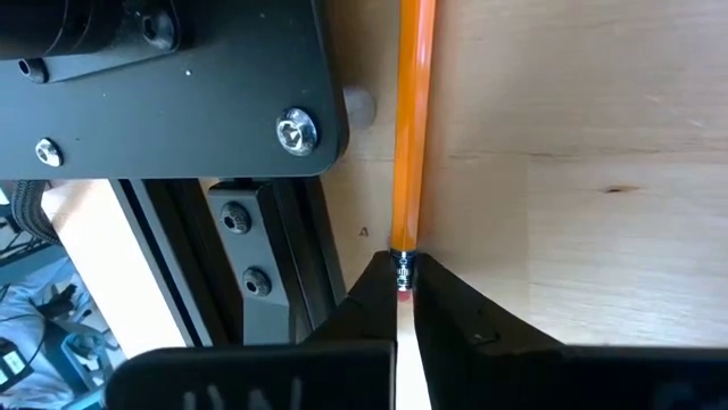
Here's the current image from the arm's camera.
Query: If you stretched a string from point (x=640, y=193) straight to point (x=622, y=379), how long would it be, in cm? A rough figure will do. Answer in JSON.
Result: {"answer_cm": 6}
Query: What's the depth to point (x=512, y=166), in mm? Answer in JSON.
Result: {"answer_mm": 86}
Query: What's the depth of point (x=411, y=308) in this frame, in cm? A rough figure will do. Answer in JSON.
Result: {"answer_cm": 9}
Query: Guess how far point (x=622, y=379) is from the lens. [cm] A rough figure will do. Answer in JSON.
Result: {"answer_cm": 3}
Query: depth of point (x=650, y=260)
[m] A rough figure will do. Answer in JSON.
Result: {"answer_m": 0.08}
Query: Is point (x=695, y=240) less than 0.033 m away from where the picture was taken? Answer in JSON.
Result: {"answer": false}
